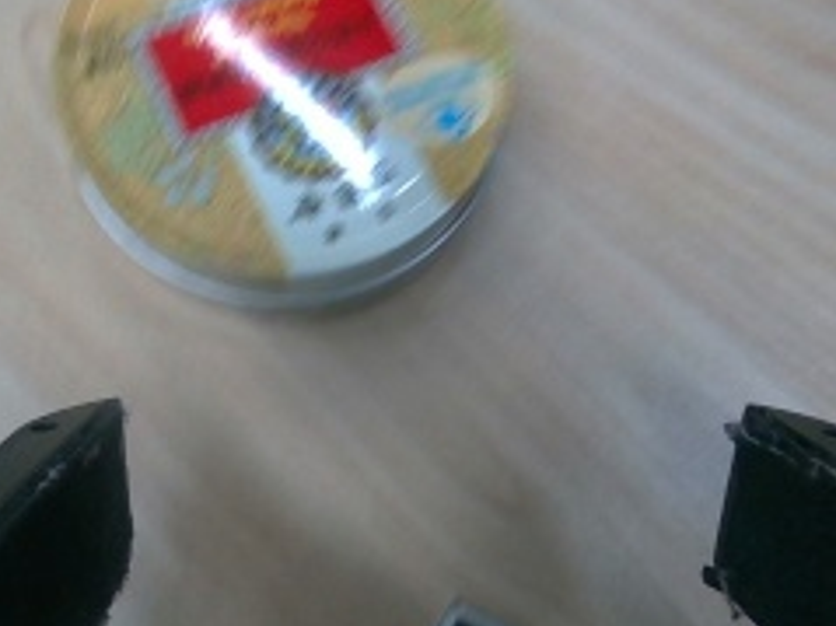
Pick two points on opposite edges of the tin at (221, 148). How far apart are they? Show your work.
Actual size ≈ 6.3 cm
Opposite edges: (71, 148), (494, 148)
Size in the image = 494 − 71 = 423 px
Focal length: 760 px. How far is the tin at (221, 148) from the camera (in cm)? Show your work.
Depth = focal length × actual size / size in the image = 760 × 6.3 / 423 = 11.3 cm
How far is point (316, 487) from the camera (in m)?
0.128
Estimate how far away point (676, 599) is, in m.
0.126
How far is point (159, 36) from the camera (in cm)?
11.5
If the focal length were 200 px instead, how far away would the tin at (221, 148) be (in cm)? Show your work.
Depth = focal length × actual size / size in the image = 200 × 6.3 / 423 = 3.0 cm
